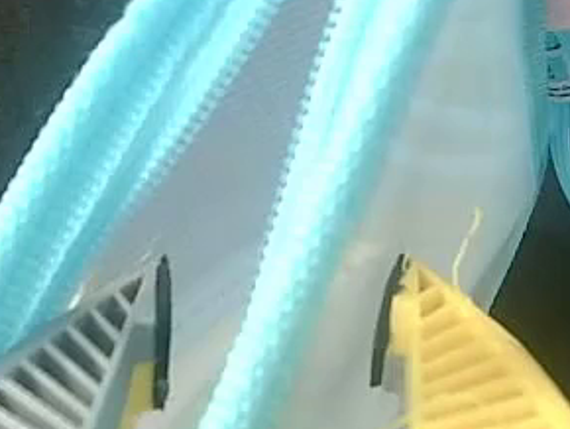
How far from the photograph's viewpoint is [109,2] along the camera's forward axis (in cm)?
37.9

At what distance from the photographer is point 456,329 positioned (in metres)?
0.120

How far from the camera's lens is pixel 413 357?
116mm

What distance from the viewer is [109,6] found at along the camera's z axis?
0.378m

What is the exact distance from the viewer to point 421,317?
0.123 metres

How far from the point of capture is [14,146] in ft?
1.197

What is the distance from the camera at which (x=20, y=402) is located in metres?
0.102

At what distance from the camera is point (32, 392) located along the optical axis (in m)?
0.104

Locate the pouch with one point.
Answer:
[291,109]
